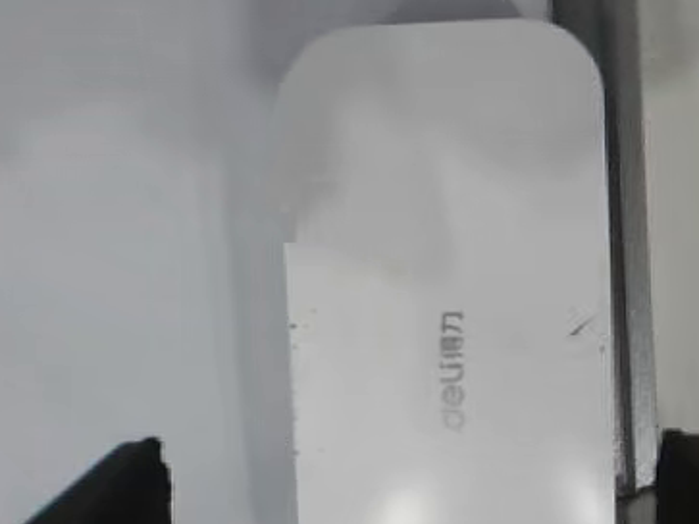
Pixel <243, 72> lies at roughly 0.209 meters from the camera.
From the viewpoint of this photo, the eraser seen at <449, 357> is 0.174 meters away.
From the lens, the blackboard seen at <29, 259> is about 0.215 meters away.
